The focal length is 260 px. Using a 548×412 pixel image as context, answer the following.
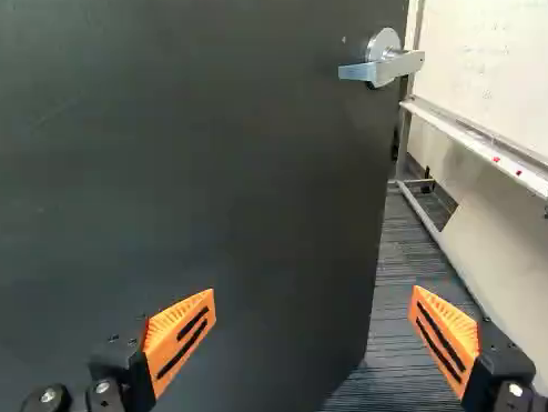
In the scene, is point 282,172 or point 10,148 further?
point 282,172

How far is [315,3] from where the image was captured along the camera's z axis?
34.4 cm

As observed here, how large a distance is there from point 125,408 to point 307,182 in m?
0.378

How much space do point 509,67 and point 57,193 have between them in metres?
1.204

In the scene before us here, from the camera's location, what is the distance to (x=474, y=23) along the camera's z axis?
1.018 meters

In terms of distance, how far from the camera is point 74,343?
12.06 inches

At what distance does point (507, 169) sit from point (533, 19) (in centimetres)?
43.7

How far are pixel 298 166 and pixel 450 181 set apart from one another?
68.17 inches

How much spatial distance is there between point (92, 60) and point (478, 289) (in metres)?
1.410

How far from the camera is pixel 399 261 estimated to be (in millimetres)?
1359

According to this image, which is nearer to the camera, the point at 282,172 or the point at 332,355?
the point at 282,172

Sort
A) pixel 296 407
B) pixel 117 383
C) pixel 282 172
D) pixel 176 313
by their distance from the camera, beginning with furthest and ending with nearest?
pixel 296 407 → pixel 282 172 → pixel 176 313 → pixel 117 383

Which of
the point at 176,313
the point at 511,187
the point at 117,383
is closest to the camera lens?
the point at 117,383

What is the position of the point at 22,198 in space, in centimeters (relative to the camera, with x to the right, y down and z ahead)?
(-20.9, -0.5, 24.6)

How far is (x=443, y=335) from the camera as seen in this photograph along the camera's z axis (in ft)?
0.399

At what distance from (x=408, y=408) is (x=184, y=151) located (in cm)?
103.1

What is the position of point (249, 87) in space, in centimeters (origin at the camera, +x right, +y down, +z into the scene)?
(-2.7, -13.7, 32.9)

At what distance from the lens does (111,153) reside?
0.897ft

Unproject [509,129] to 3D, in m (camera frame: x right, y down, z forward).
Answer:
(0.786, -0.259, 0.817)

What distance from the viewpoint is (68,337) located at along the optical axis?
30.0 cm

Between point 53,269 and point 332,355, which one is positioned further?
point 332,355

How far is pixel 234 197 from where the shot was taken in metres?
0.367

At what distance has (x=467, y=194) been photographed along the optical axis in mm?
1288
